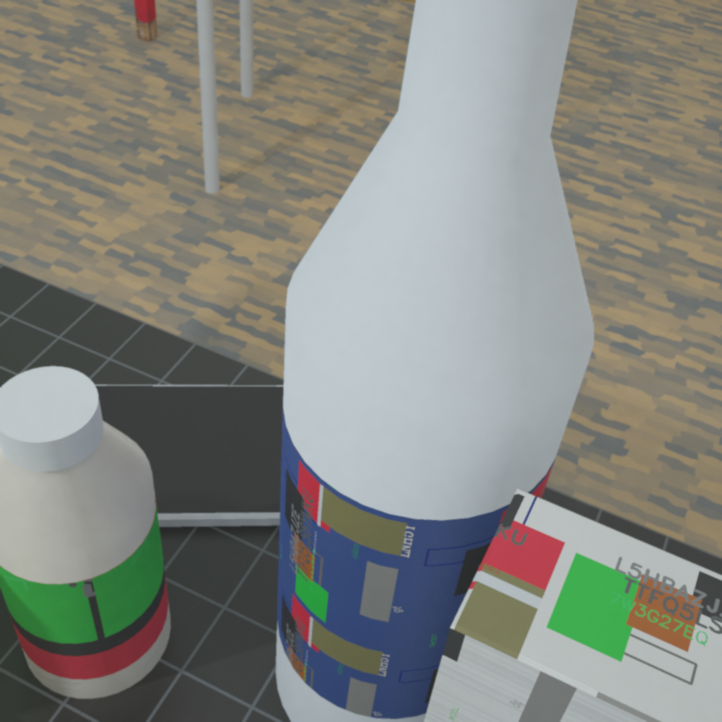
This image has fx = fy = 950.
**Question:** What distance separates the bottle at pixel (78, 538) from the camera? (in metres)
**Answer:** ~0.28 metres

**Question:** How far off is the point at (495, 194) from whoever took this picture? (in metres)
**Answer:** ~0.19 metres

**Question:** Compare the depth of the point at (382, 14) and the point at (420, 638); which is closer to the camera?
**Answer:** The point at (420, 638)

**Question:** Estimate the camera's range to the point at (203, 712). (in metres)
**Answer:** ~0.35 metres

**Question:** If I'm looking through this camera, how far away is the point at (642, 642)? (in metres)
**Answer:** ~0.18 metres

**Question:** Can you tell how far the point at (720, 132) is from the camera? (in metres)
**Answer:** ~2.20 metres

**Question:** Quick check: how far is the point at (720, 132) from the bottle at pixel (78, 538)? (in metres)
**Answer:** ~2.20 metres

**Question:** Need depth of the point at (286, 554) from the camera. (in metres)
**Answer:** ~0.28 metres

